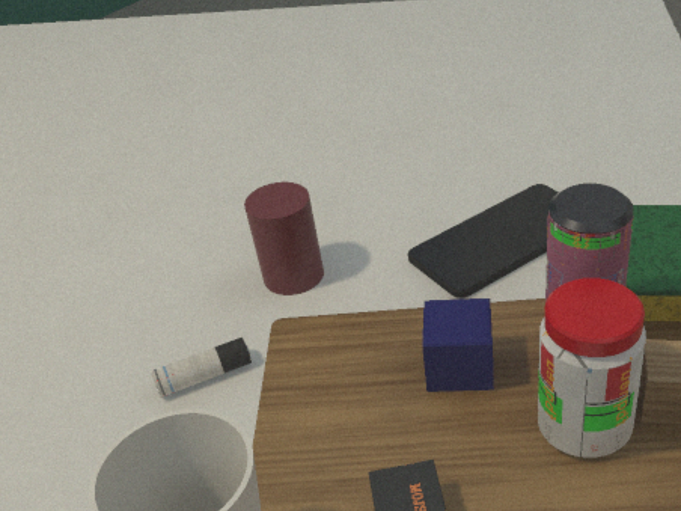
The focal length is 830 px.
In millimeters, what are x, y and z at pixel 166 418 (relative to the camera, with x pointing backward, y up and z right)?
(-459, -89, -94)

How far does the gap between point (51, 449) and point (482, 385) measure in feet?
1.001

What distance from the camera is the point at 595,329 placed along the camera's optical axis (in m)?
0.463

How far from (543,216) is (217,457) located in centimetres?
38.0

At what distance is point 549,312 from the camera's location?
47.9 cm

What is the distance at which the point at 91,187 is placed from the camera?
2.866ft

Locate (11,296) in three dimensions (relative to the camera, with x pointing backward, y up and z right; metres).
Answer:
(-0.745, -0.036, -0.283)

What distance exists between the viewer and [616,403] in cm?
48.5

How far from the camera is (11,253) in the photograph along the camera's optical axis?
2.614 ft

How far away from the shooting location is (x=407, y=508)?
1.575 ft

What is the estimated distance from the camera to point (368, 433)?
565mm

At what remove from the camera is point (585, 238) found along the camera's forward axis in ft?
1.639
